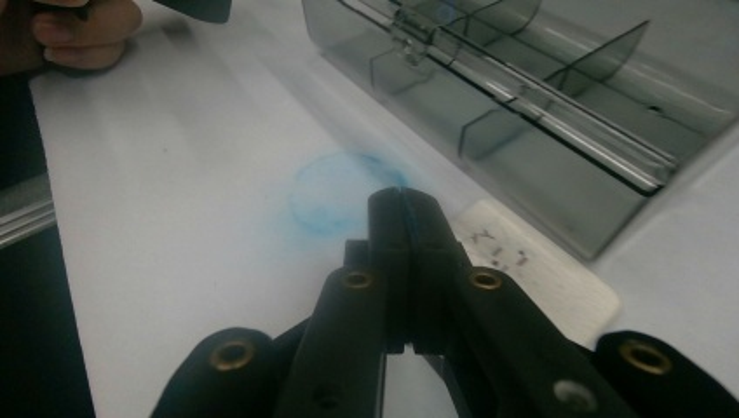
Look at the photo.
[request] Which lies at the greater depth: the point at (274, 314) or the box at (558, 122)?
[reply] It would be the point at (274, 314).
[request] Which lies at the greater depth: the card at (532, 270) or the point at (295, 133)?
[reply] It would be the point at (295, 133).
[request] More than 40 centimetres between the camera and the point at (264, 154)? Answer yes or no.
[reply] No.
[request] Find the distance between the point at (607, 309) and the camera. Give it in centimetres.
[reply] Its depth is about 11.9 centimetres.
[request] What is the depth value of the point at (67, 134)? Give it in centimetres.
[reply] About 18.9 centimetres from the camera.
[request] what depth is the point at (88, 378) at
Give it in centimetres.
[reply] 11.9 centimetres.
